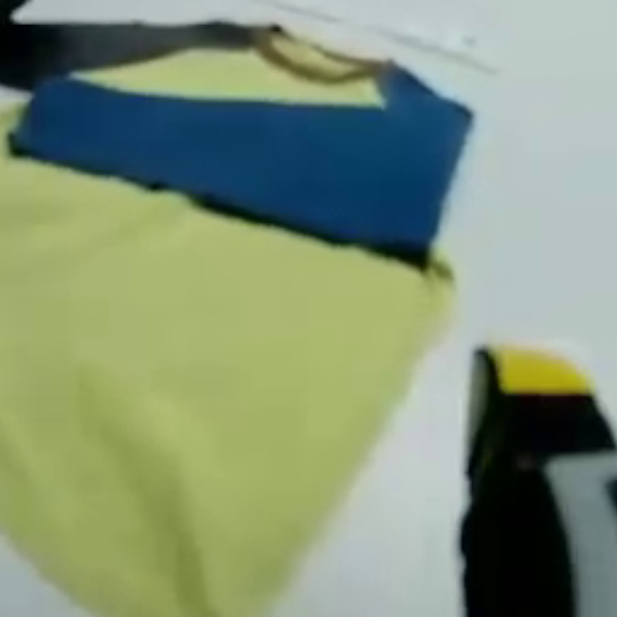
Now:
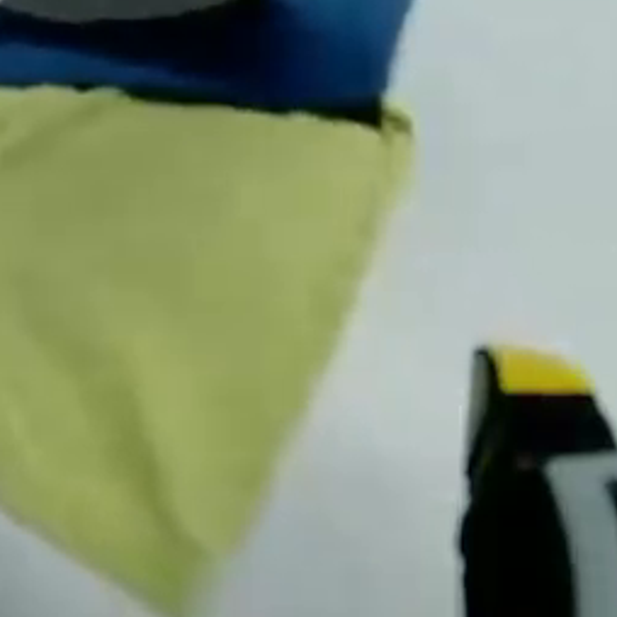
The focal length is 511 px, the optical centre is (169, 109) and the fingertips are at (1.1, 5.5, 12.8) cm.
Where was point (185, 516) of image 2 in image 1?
[210, 591]
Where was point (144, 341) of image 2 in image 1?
[189, 441]
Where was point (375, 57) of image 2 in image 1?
[429, 197]
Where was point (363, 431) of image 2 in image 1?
[385, 547]
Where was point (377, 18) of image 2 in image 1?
[435, 152]
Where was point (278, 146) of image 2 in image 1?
[330, 278]
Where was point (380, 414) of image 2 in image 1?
[394, 528]
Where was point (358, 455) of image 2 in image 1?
[378, 567]
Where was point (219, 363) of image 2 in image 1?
[259, 470]
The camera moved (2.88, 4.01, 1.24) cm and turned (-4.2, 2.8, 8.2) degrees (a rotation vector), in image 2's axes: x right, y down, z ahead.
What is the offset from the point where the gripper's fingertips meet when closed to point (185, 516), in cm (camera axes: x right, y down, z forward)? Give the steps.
In image 1: (210, 591)
Lens distortion: too large to triangulate
Depth ≈ 12.5 cm
Right of the camera ≈ 0.5 cm
Down from the camera ≈ 13.0 cm
From the fingertips = (right, down, depth) - fingertips = (0.5, 13.0, 12.5) - (1.1, 5.5, 12.8) = (-0.6, 7.5, -0.3) cm
Between the fingers? no
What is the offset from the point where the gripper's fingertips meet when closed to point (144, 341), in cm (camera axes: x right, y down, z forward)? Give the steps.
In image 1: (189, 441)
Lens distortion: too large to triangulate
Depth ≈ 18.1 cm
Right of the camera ≈ -1.0 cm
Down from the camera ≈ 8.9 cm
From the fingertips = (right, down, depth) - fingertips = (-1.0, 8.9, 18.1) - (1.1, 5.5, 12.8) = (-2.1, 3.4, 5.3) cm
Between the fingers? no
